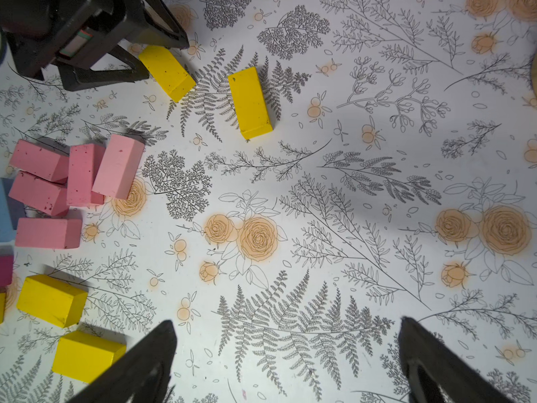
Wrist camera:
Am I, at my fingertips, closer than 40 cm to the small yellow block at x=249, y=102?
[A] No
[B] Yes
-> [B]
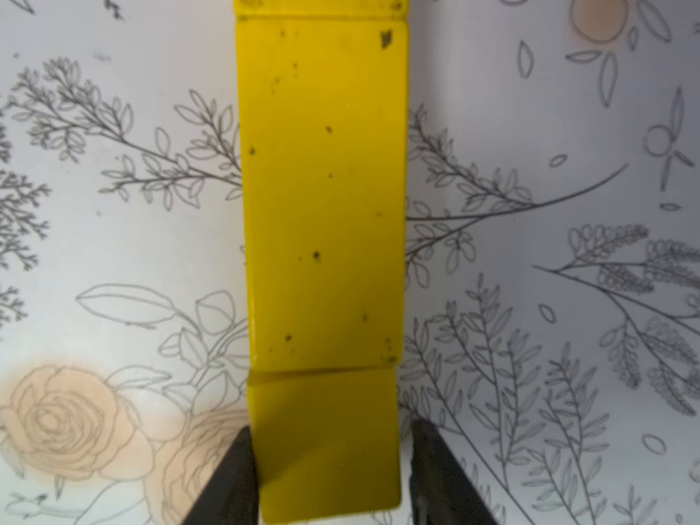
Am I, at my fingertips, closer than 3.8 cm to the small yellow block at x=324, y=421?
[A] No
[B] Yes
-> [B]
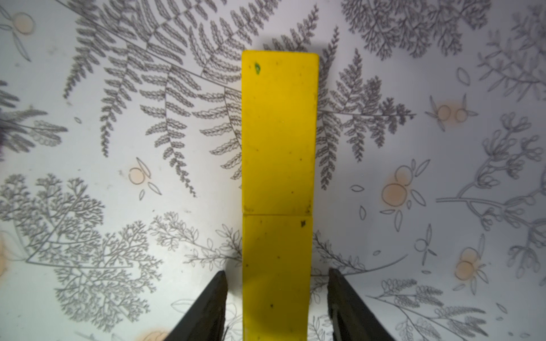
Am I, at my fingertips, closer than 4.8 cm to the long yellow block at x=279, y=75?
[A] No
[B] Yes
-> [A]
